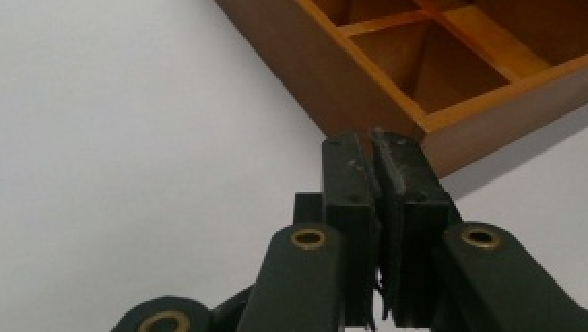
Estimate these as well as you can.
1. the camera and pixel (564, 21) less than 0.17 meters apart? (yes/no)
no
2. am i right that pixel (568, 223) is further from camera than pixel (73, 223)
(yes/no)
yes
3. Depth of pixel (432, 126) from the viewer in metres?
0.171 meters
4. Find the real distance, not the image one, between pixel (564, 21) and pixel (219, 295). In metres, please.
0.281 meters
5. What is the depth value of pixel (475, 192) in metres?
0.221 meters
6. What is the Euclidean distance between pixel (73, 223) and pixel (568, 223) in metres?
0.227 meters
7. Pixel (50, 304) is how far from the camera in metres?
0.159 meters
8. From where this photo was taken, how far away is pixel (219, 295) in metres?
0.169 meters
